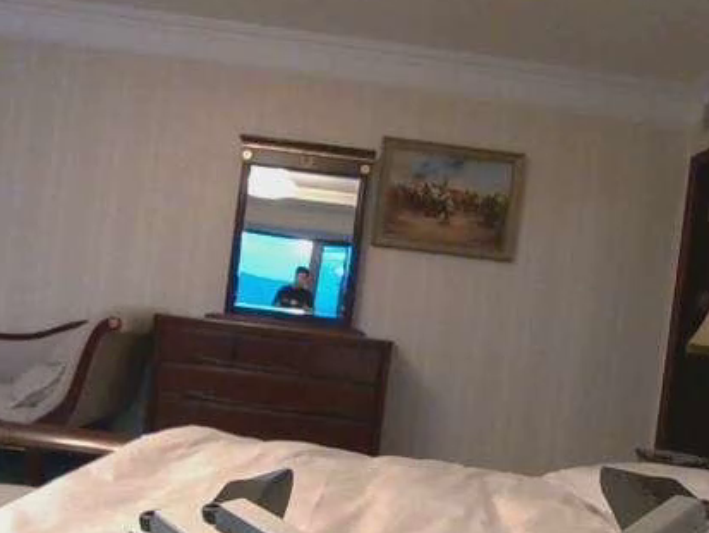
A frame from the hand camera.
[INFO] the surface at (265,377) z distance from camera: 11 ft.
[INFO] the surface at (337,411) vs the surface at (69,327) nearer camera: The surface at (337,411).
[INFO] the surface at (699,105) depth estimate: 12 ft.
